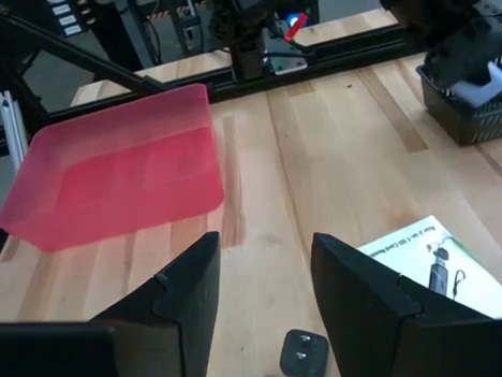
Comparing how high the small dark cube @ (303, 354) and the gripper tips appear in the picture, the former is lower.
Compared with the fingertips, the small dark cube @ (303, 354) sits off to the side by 3.5 centimeters to the right.
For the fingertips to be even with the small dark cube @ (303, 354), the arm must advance 9.2 centimeters.
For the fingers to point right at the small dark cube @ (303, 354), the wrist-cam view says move down.
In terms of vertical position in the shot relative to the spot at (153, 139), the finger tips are further down.
